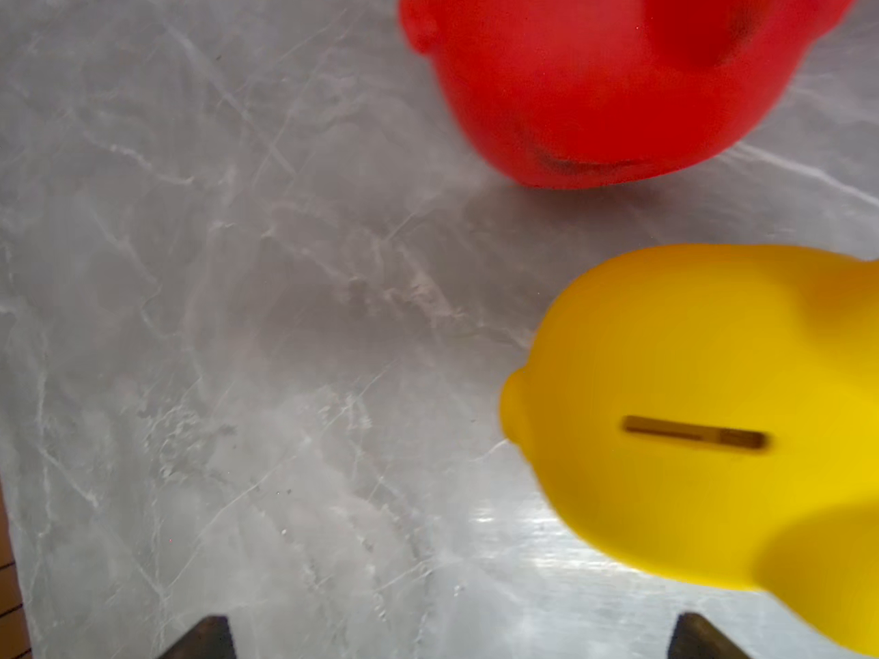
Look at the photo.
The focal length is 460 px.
Along the tool's pointing axis, how far past the tip is the yellow piggy bank?
Answer: 1.2 inches.
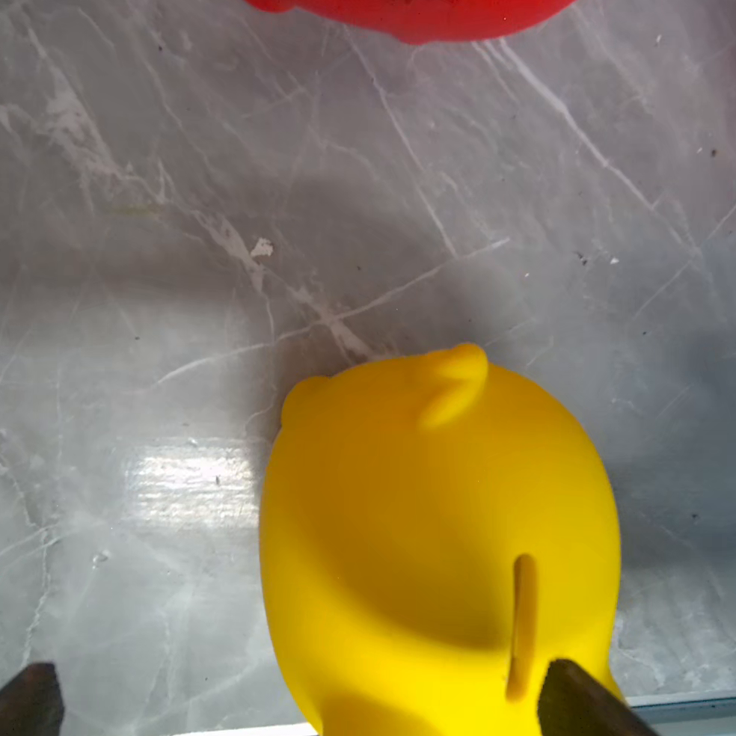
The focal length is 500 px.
Along the tool's pointing axis, how far past the tip is the yellow piggy bank?
Answer: 0.7 inches.
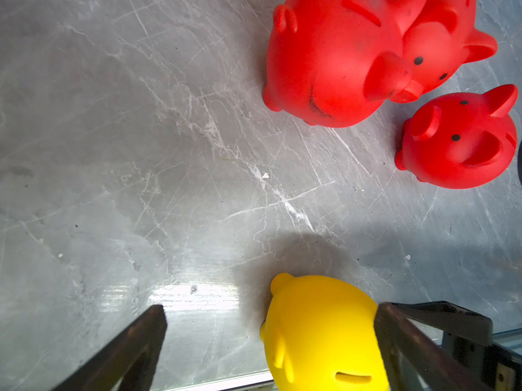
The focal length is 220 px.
Along the tool's pointing axis, how far past the tip is the yellow piggy bank near (321,332)?
A) 3.2 inches
B) 6.8 inches
C) 1.5 inches
D) 14.2 inches
Answer: C)
